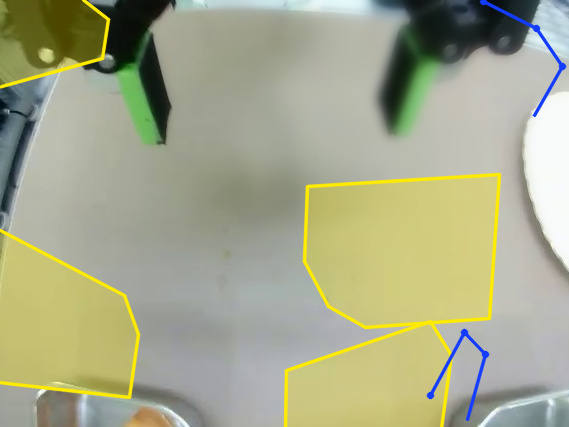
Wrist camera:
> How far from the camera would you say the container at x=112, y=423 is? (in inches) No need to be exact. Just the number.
9
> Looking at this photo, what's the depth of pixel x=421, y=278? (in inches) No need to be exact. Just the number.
11
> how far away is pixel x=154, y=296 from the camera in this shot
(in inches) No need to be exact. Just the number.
10
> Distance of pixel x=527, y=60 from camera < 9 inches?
no
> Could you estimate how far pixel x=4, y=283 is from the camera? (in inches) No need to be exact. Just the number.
10
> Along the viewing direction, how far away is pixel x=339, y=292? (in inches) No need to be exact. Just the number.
11
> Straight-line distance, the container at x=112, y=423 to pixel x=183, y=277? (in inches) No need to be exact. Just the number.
5
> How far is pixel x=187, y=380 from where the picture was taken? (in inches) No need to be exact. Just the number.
10
